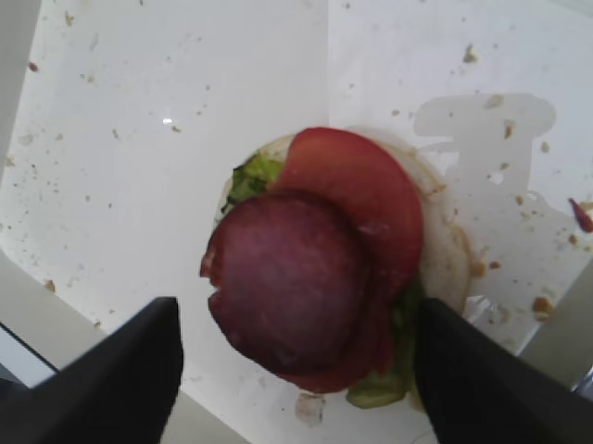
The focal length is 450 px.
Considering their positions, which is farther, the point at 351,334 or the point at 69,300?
the point at 69,300

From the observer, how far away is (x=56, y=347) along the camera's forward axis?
204 millimetres

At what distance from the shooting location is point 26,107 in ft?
0.687

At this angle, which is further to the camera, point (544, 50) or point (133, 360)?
point (544, 50)

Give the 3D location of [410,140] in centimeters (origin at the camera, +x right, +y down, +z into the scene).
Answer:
(3.6, -2.2, 14.8)

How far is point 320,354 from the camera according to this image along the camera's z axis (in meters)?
0.133

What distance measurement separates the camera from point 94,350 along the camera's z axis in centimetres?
9.0

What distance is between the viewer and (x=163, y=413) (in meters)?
0.106

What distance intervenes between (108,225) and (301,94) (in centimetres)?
10.8

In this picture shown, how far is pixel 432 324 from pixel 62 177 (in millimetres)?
178

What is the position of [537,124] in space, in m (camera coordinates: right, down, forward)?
(0.070, -0.025, 0.134)

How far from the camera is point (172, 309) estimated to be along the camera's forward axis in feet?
0.364

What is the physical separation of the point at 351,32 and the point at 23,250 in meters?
0.191

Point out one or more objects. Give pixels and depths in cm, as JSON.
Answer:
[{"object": "tomato slice", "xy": [371, 185], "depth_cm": 12.9}, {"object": "dark round meat patty", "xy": [288, 282], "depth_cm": 13.1}]

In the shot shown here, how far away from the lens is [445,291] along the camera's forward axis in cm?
13.8

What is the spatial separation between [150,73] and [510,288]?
153mm

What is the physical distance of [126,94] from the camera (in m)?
0.187
